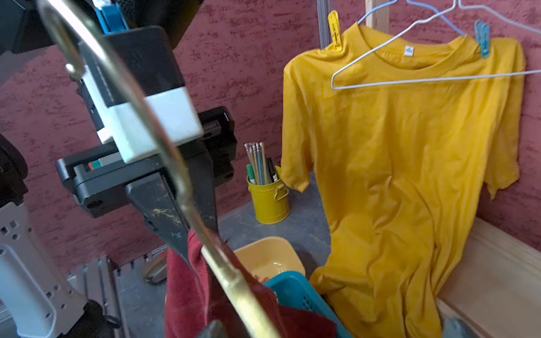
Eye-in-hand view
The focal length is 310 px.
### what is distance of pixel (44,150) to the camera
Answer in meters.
0.726 meters.

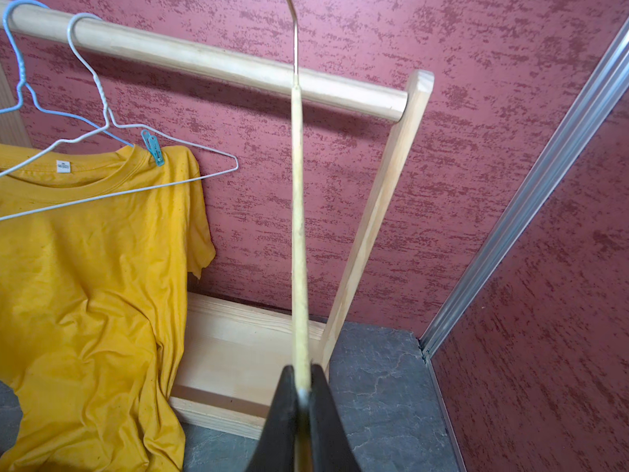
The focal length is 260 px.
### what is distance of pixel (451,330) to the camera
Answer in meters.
0.713 meters.

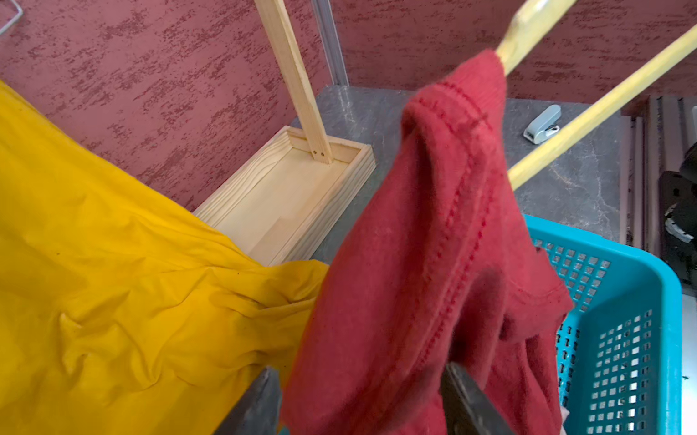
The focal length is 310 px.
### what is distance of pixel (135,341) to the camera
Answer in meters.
0.390 meters.

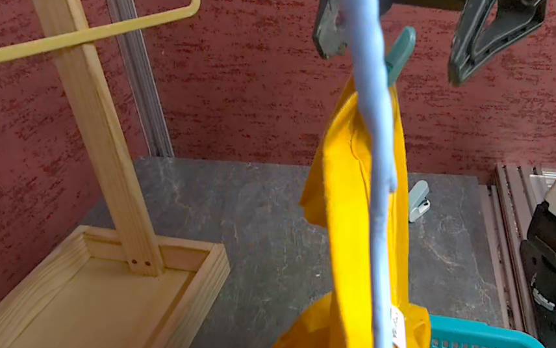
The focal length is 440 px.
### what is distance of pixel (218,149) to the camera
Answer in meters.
1.022 meters.

